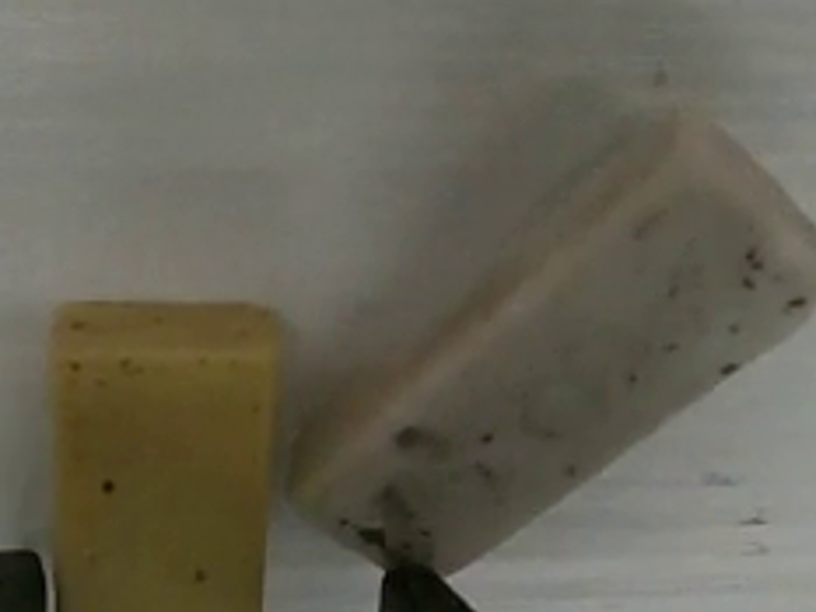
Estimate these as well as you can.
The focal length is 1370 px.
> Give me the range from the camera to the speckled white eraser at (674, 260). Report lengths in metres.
0.124
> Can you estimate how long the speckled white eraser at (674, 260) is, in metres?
0.054
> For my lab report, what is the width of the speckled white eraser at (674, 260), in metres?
0.021
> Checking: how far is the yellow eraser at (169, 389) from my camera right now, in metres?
0.131
